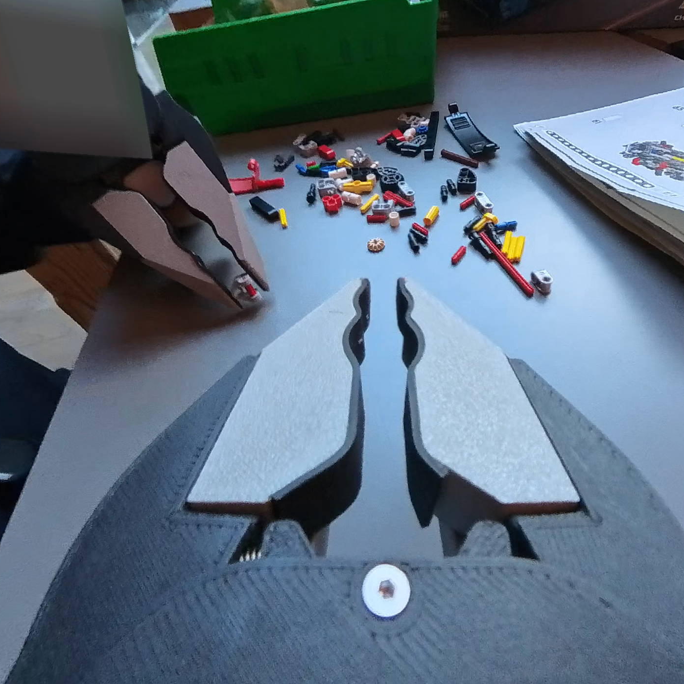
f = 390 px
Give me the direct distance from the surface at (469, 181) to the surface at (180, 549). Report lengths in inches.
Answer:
Approx. 12.2 inches.
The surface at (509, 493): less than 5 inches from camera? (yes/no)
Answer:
Yes.
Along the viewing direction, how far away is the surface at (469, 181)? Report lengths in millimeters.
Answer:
Approx. 297 millimeters.
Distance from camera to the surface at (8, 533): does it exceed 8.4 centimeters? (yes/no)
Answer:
Yes.
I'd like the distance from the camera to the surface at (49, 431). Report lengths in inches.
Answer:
Approx. 9.5 inches.
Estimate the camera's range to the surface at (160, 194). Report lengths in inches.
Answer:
Approx. 10.8 inches.
